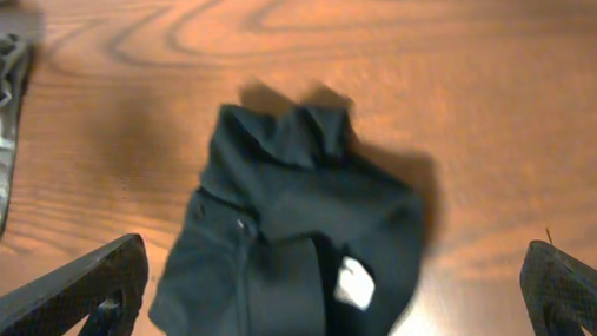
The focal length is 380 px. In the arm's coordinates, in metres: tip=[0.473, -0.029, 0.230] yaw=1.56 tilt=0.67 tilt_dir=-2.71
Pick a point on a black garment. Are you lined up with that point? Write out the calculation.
Black garment: at (297, 206)
Spot straight below the gripper: (429, 216)
Offset right in the picture ~ -0.094 m
Offset up in the picture ~ 0.008 m
Picture right, in the arm's axes = (cos(yaw), sin(yaw)) = (cos(1.56), sin(1.56)) = (0.011, 1.000)
Picture up, in the arm's axes = (-sin(yaw), cos(yaw)) = (-1.000, 0.011)
Move = offset right * picture right + offset up * picture up = -0.094 * (0.011, 1.000) + 0.008 * (-1.000, 0.011) = (-0.009, -0.094) m
Target = tip + move = (0.473, -0.029) + (-0.009, -0.094) = (0.464, -0.123) m
Length of the move = sqrt((-0.009)**2 + (-0.094)**2) = 0.094 m
Lined up (within 0.02 m)? 0.094 >= 0.02, so no
